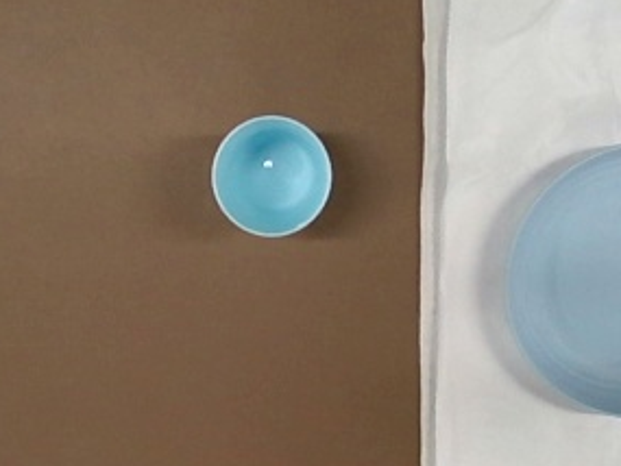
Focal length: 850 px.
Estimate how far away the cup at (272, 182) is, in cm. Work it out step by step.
Real size: about 8.4 cm
Opposite edges: (272, 116), (272, 236)
Size in pixels = 236 - 116 = 120 px
Depth = focal length * real size / size in pixels = 850 * 8.4 / 120 = 59.5 cm
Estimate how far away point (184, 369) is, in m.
0.645
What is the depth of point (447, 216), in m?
0.619
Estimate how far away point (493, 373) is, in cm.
63.3
